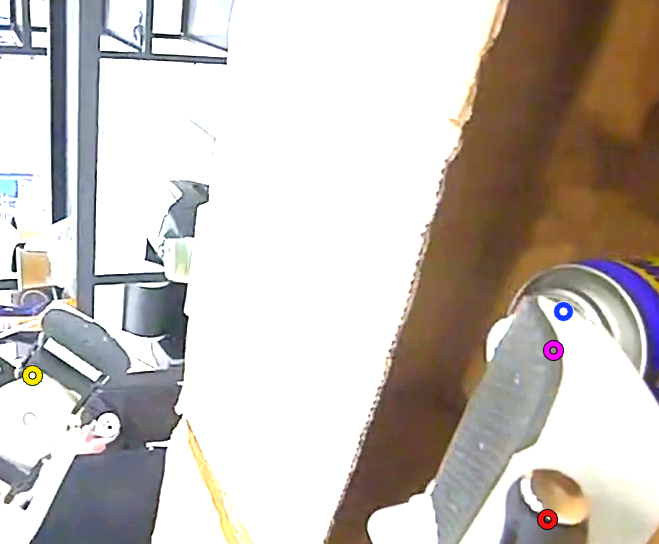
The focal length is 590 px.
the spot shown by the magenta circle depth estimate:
8.9 cm
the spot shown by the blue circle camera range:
9.8 cm
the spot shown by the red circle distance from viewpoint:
7.3 cm
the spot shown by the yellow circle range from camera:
33.8 cm
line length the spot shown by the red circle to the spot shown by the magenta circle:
2.4 cm
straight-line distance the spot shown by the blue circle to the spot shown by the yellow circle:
32.9 cm
